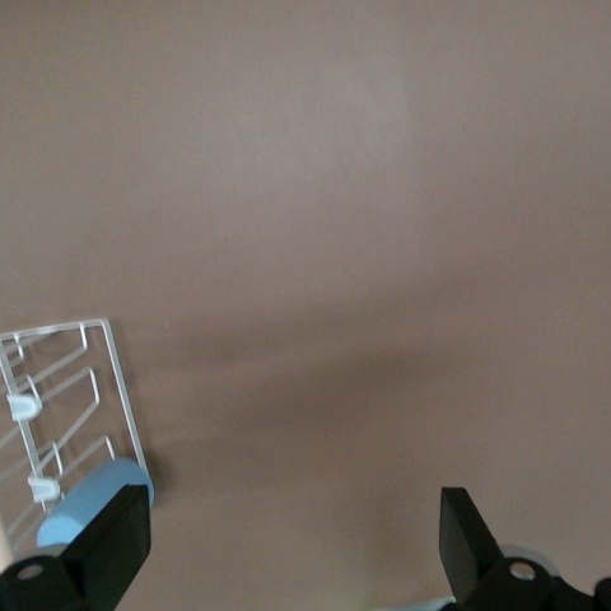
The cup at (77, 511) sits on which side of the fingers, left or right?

Left

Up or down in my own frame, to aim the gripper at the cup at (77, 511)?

Down

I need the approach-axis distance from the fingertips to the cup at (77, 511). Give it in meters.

~0.285 m

